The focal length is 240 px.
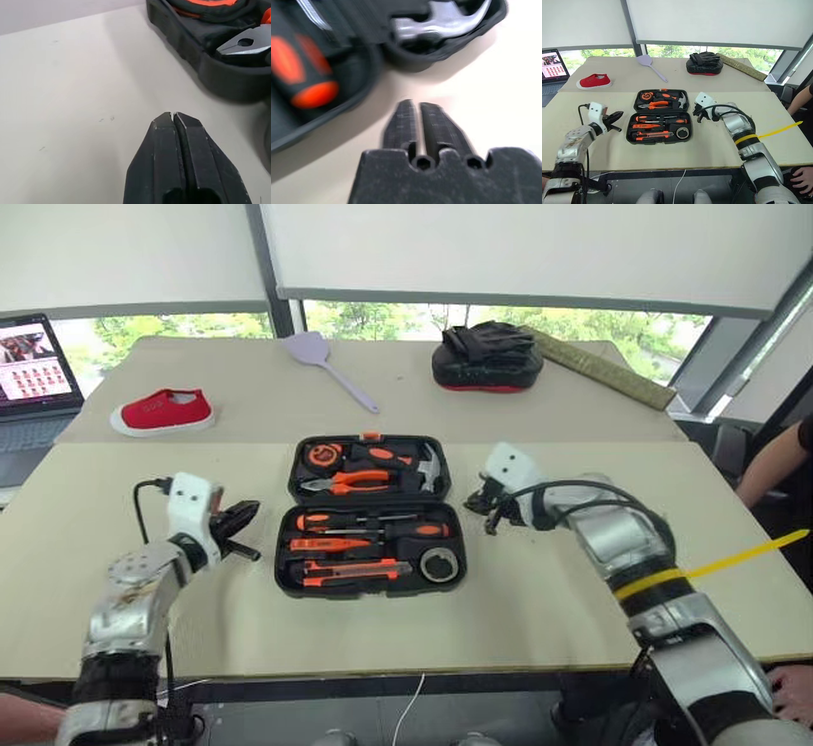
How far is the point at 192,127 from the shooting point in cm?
7.7

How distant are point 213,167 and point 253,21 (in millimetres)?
148

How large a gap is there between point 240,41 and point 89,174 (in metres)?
0.121

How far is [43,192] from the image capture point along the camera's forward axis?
0.113m

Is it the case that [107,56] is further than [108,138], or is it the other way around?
[107,56]

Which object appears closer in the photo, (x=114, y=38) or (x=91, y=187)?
(x=91, y=187)

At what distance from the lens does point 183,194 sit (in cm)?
5.8

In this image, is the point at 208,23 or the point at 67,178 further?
the point at 208,23

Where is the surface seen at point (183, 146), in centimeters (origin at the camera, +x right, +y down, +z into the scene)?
(1.4, 1.3, 7.0)

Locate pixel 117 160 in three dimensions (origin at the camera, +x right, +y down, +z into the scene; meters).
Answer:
(-0.009, 0.030, 0.122)

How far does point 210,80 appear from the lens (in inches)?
5.66

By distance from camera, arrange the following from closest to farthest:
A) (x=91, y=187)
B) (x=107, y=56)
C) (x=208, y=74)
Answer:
(x=91, y=187) < (x=208, y=74) < (x=107, y=56)

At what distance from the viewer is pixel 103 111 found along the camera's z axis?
0.477 ft

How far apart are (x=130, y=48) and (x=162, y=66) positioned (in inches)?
1.24

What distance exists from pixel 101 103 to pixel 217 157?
9.6 cm

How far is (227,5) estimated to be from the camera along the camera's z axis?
170 mm

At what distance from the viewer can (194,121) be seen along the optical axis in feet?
0.272

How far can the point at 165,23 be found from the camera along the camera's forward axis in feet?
0.590

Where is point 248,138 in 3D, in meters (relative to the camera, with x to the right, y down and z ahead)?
(0.062, 0.020, 0.127)

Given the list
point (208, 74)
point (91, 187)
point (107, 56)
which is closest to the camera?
point (91, 187)

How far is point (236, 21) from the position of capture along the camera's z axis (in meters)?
0.169

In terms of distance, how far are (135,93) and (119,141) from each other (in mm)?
36

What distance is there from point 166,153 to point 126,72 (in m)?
0.107
